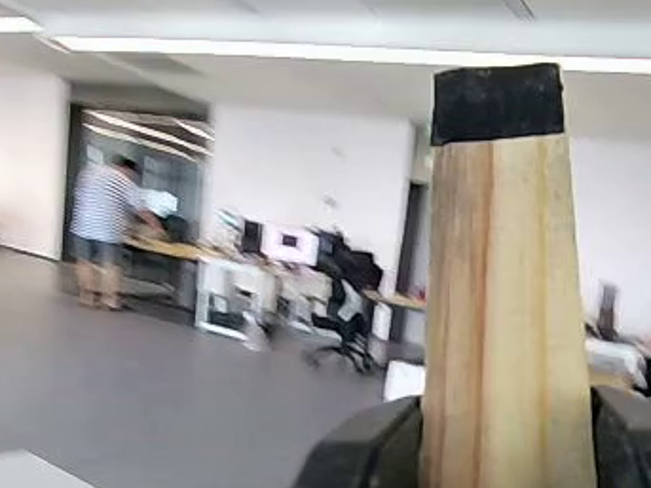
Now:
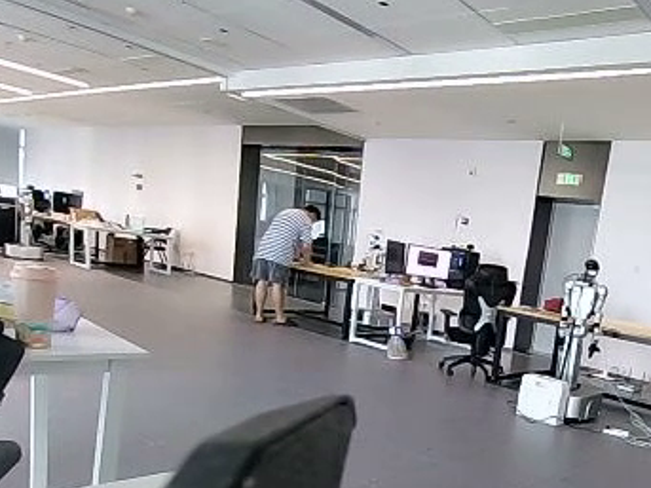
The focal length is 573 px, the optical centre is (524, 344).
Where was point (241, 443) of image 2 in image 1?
on the gripper
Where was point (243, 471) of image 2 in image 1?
on the gripper
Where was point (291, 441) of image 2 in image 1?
on the gripper
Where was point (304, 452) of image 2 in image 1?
on the gripper
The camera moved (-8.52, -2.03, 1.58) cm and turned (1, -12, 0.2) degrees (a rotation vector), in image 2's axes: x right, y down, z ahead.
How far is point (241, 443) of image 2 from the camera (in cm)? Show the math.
Match in image 1: it moves with the camera, so can't triangulate
Estimated depth ≈ 7.4 cm
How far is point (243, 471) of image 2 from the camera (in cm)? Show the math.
Match in image 1: it moves with the camera, so can't triangulate
Estimated depth ≈ 6.9 cm
